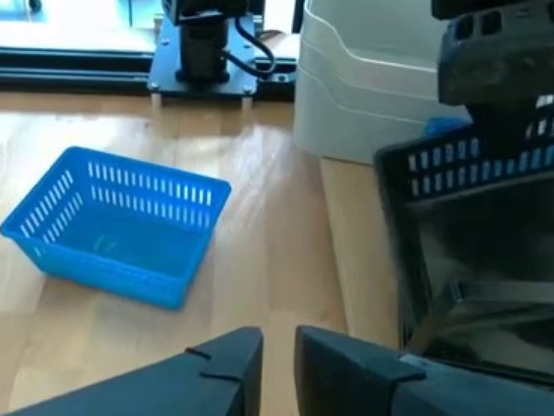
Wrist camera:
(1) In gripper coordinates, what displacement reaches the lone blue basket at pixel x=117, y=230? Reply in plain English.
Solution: The gripper should go 0.123m to the left, 0.070m down and 0.353m forward.
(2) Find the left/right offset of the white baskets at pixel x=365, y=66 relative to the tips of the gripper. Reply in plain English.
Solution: Maybe 0.096m to the right.
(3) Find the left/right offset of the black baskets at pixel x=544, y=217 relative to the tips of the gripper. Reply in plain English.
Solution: Maybe 0.213m to the right.
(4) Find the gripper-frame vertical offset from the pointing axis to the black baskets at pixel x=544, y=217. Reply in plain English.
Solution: The TCP, moving up or down in the gripper frame to center on the black baskets at pixel x=544, y=217, needs to go 0.029m down.
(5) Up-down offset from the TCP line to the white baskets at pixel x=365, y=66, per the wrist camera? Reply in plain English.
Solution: Around 0.075m up, I think.
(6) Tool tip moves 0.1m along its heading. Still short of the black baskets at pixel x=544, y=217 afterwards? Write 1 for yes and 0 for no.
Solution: 1
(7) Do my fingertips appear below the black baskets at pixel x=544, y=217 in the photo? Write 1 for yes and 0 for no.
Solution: 1.
